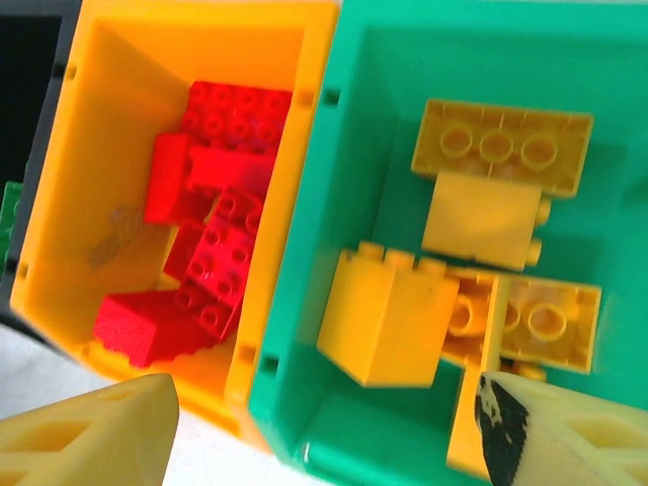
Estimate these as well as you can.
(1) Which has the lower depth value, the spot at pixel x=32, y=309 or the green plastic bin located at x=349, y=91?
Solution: green plastic bin located at x=349, y=91
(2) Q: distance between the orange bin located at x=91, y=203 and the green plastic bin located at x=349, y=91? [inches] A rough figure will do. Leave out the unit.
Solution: 5
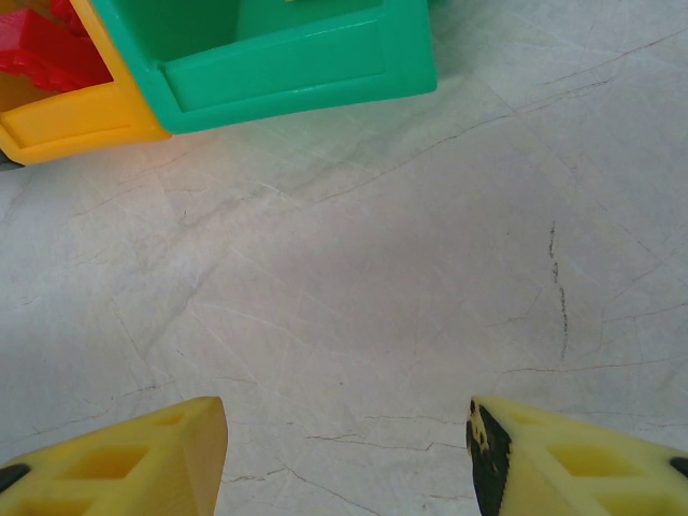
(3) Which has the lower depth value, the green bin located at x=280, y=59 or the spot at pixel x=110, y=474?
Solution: spot at pixel x=110, y=474
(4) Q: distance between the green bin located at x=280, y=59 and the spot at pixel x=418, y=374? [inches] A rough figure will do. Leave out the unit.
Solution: 5
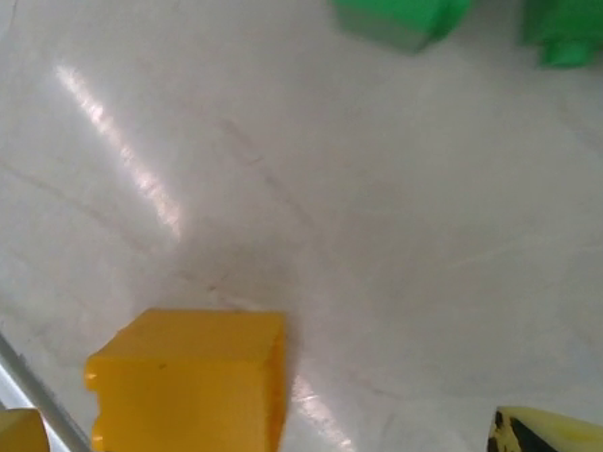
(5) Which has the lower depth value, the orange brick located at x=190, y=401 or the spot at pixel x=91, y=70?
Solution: orange brick located at x=190, y=401
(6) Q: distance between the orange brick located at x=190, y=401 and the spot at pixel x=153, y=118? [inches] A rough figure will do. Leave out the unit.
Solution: 3
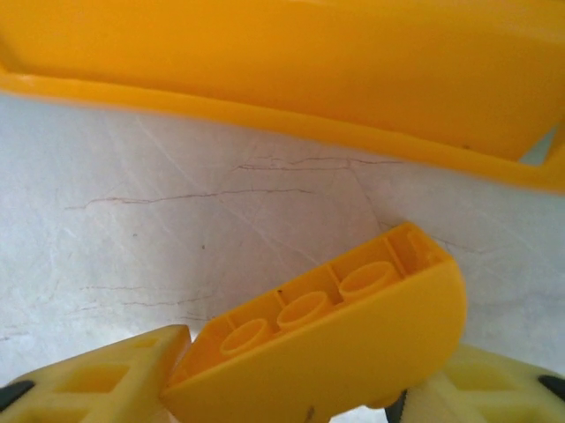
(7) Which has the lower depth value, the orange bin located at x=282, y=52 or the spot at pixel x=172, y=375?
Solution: orange bin located at x=282, y=52
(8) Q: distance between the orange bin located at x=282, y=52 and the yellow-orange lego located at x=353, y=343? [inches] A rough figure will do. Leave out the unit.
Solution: 2
